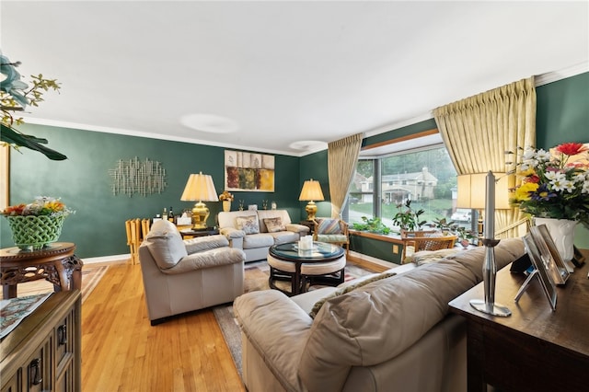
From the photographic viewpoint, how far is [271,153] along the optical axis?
555cm

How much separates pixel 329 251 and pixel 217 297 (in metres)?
1.34

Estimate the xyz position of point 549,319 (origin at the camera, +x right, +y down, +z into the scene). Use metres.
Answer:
(0.73, 0.35, 0.64)

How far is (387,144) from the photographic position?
3793mm

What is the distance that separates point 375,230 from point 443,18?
3.30 metres

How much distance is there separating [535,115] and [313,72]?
222 centimetres

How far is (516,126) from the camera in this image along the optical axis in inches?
90.7

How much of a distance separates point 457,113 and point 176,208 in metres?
4.89

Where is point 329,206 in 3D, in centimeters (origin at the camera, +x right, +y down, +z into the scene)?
(78, 24, 504)

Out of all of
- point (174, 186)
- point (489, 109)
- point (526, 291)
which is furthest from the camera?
point (174, 186)

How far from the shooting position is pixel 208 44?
1.77 m

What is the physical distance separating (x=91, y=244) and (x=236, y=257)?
3.27 metres

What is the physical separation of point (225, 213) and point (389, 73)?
3.59 metres

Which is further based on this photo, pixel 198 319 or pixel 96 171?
pixel 96 171

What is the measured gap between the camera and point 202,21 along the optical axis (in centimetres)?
154

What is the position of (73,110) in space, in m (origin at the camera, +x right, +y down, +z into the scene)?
(-3.14, -1.21, 3.17)

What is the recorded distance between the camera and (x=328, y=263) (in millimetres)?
2469

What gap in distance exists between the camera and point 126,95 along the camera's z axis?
2666 mm

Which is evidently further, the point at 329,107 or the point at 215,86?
the point at 329,107

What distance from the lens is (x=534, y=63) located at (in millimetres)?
2002

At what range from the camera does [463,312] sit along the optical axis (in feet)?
2.27

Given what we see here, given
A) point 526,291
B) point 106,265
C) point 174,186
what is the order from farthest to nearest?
point 174,186 > point 106,265 > point 526,291

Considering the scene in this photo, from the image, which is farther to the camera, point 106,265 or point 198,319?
point 106,265
